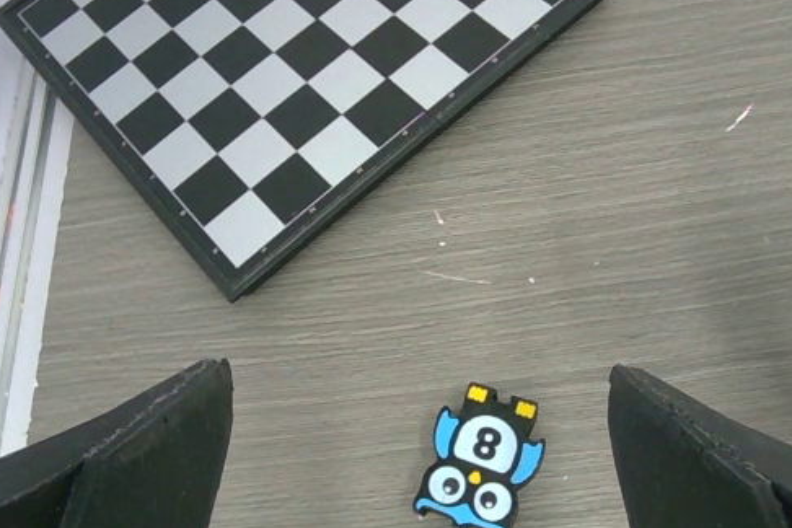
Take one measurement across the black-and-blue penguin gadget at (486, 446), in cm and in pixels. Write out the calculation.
True span ≈ 6.1 cm
Endpoints: (456, 524), (503, 403)
Span in pixels = √((503 - 456)² + (524 - 403)²) = 130 px
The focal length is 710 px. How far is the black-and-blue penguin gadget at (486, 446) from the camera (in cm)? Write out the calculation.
Distance = focal length · true span / span in pixels = 710 · 6.1 / 130 = 33.3 cm
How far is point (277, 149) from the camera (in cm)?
41.7
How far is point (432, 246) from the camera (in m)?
0.404
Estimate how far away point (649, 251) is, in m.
0.385
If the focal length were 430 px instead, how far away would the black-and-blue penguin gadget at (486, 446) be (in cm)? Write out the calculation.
Distance = focal length · true span / span in pixels = 430 · 6.1 / 130 = 20.2 cm
